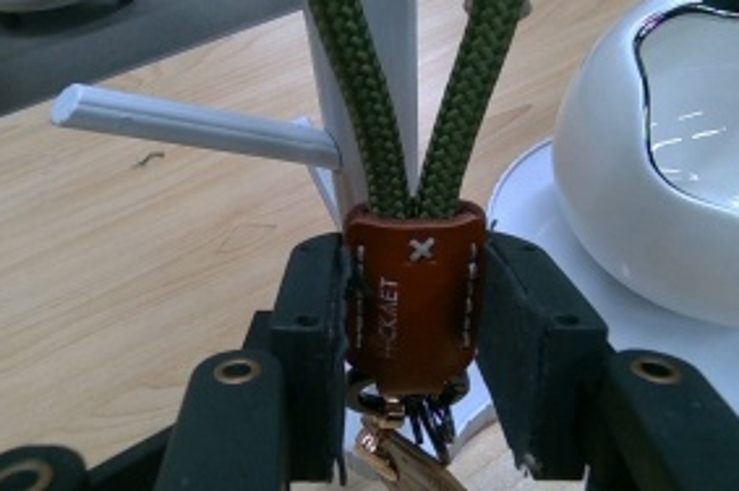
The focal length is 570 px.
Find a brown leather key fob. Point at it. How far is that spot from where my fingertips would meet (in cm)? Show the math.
Where the fingertips would meet: pixel (403, 286), depth ≈ 11.4 cm
Brown leather key fob: pixel (413, 299), depth ≈ 9.2 cm
Ahead = object depth - fingertip depth = 9.2 - 11.4 = -2.2 cm
Right of the fingertips ≈ 0.0 cm
Down from the fingertips ≈ 0.1 cm
Straight-line distance = √(ahead² + right² + down²) = √((-2.2)² + 0.0² + 0.1²) = 2.2 cm
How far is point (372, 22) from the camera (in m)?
0.084
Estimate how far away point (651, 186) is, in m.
0.172
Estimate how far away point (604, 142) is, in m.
0.187
